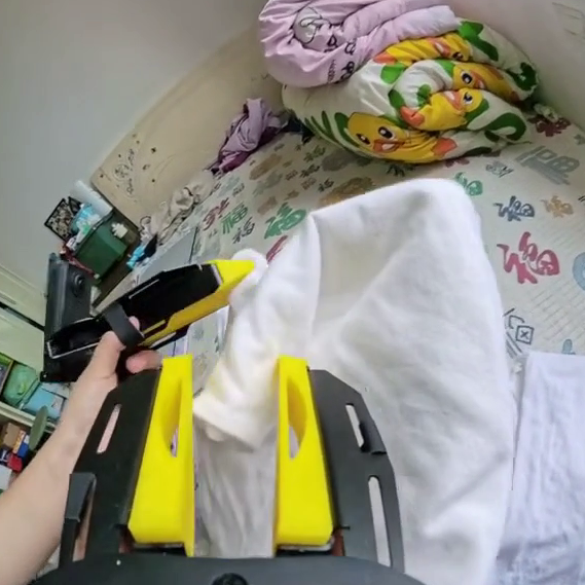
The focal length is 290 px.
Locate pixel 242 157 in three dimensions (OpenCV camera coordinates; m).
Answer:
(-0.255, -0.774, 1.587)

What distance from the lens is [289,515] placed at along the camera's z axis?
53mm

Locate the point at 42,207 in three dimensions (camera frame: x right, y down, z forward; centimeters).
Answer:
(-193.7, -83.6, 178.6)

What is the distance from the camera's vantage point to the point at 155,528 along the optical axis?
0.145 ft

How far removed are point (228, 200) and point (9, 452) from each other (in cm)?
271.7

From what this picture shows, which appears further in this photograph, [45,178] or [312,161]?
[45,178]

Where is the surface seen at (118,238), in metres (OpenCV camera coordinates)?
(-1.241, -0.461, 1.901)

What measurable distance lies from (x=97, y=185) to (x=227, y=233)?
4.784ft

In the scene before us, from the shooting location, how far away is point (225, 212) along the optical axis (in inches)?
50.37

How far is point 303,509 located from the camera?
55 millimetres

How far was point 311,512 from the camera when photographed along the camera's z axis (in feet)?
0.180

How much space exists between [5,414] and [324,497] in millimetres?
2798

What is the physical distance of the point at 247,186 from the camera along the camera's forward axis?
131.5 centimetres

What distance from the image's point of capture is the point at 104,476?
53mm

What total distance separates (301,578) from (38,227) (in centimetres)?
286.6

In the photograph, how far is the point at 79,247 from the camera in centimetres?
174.6

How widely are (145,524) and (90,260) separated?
92.07 inches

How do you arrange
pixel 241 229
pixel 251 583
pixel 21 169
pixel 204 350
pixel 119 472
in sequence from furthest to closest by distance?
pixel 21 169 > pixel 241 229 > pixel 204 350 > pixel 119 472 > pixel 251 583

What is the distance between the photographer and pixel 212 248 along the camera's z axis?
3.738 ft

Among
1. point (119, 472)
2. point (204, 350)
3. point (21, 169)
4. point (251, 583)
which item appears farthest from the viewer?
point (21, 169)

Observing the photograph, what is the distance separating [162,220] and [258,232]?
970mm

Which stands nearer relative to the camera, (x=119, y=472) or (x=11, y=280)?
(x=119, y=472)
